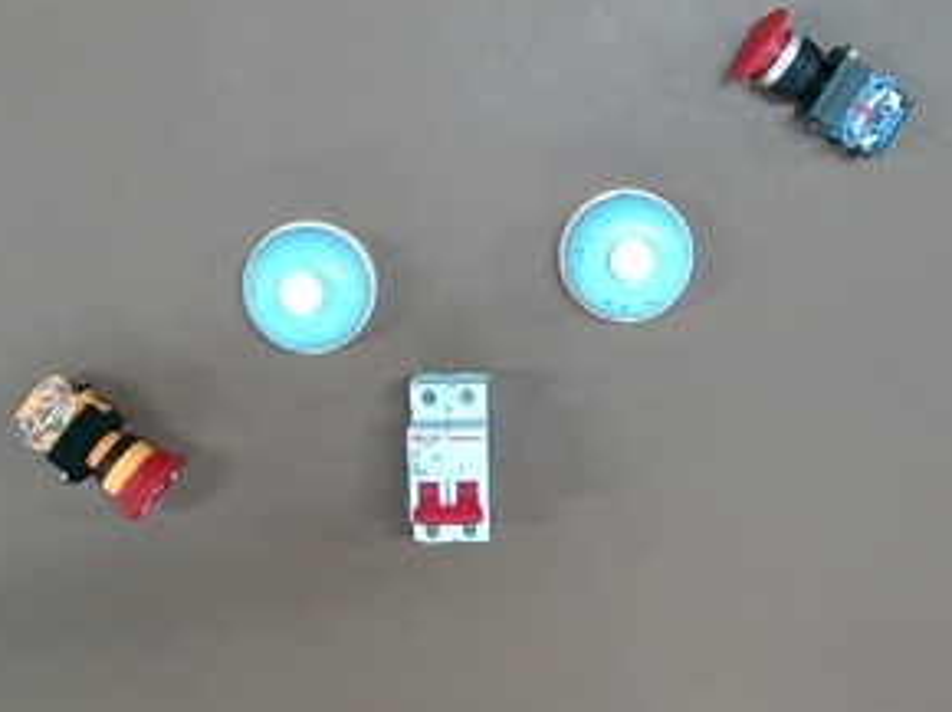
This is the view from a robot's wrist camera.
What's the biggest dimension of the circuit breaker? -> 3.0in
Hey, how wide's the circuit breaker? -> 1.5in
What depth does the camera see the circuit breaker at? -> 22.6in
